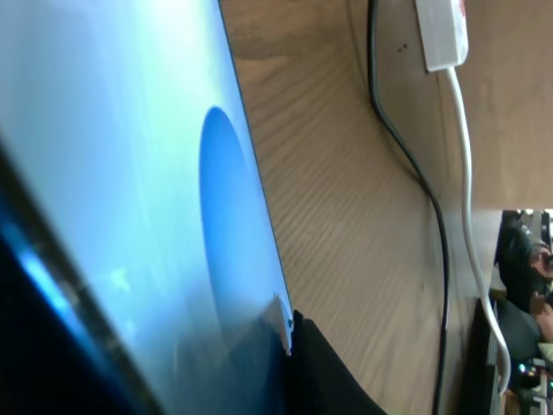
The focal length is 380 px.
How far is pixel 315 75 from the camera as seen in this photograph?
16.8cm

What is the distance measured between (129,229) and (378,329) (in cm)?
19.3

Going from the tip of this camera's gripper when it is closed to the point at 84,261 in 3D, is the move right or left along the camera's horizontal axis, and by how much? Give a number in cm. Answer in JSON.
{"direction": "left", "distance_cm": 2.3}

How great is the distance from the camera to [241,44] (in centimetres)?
12.7

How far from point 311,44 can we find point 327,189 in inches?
2.56

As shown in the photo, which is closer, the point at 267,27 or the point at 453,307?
the point at 267,27

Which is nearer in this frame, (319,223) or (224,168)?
(224,168)

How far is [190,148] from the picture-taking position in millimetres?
86

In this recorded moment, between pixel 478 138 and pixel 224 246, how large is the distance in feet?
1.83

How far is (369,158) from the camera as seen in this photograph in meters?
0.22

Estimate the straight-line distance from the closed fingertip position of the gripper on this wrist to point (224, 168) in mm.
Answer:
45

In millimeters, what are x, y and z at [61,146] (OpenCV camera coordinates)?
(-32, -9, 54)

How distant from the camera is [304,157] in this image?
16.0 centimetres

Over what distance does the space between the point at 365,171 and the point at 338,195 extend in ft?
0.12

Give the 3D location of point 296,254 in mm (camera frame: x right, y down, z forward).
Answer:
(8, 19, 152)

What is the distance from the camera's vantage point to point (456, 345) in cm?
40.5

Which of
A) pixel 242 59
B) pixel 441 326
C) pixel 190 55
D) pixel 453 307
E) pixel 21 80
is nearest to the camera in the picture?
pixel 21 80

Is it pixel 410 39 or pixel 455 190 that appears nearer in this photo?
pixel 410 39

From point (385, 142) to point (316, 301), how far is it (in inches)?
4.81

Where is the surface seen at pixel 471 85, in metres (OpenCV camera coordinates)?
(0.261, -0.163, 0.510)

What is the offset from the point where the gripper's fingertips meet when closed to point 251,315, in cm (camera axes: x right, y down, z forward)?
(-0.1, -0.7, -0.3)

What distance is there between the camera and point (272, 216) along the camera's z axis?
139 millimetres

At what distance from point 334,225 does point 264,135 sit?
65 mm

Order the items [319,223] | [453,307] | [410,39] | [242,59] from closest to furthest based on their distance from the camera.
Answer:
1. [242,59]
2. [319,223]
3. [410,39]
4. [453,307]

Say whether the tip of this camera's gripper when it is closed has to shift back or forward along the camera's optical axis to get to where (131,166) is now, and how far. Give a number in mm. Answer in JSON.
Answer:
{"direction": "back", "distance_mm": 28}

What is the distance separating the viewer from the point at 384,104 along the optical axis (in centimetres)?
23.8

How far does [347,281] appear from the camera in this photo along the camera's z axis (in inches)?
7.46
